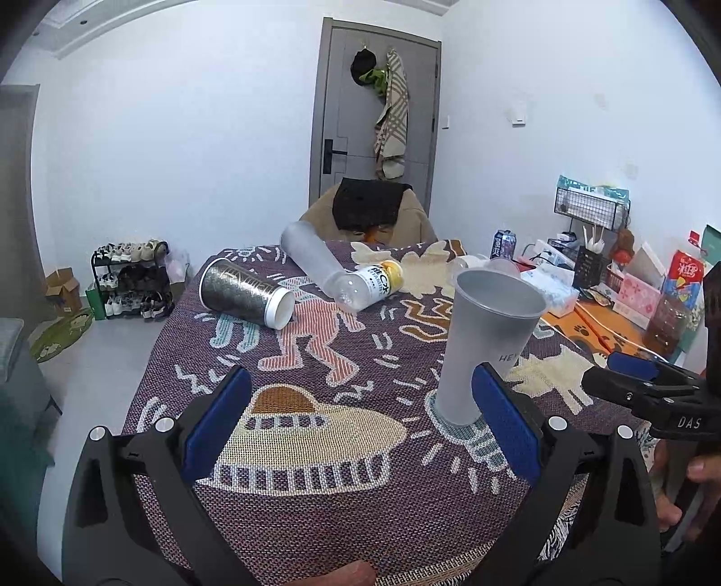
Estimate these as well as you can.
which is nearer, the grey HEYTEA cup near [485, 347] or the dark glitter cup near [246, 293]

the grey HEYTEA cup

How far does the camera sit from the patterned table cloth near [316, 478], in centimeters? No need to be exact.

20 cm

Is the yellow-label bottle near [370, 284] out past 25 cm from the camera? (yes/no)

yes

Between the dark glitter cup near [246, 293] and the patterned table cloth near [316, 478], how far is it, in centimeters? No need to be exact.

26 cm

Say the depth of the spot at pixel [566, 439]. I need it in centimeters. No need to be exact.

6 cm

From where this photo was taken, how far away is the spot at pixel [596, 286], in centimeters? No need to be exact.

64 cm

